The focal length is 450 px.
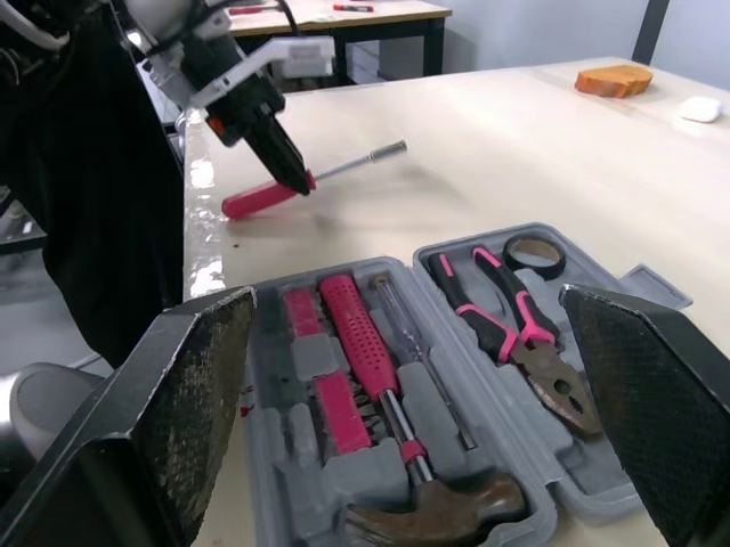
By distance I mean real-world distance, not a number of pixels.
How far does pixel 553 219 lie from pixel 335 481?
0.956 ft

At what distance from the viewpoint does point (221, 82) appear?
0.323m

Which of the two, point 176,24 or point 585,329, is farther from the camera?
point 176,24

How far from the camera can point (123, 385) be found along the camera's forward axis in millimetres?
60

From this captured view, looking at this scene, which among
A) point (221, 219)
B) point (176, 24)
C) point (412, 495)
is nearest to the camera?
point (412, 495)

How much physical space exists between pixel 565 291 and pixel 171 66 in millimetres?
326

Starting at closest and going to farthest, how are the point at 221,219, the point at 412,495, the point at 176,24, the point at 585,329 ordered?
the point at 585,329, the point at 412,495, the point at 176,24, the point at 221,219

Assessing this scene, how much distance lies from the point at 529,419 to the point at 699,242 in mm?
247

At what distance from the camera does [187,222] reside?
1.355 ft

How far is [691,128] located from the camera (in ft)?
1.815

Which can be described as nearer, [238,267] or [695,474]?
[695,474]

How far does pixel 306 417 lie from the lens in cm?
22.6

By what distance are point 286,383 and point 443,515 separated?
0.106 metres

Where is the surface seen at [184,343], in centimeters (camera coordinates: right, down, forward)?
(-2.7, 1.0, 6.7)

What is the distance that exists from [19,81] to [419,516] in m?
0.403

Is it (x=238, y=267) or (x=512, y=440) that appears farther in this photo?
(x=238, y=267)

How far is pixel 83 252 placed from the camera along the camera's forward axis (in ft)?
2.932

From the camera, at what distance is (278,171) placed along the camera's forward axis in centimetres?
38.3

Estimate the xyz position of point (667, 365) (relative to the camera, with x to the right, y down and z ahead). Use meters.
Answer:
(0.045, 0.014, 0.066)

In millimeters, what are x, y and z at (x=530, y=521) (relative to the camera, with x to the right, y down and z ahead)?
(68, 103, 184)

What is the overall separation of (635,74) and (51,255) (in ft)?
3.571

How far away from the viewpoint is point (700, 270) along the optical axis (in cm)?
32.4

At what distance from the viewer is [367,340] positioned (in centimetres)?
26.0
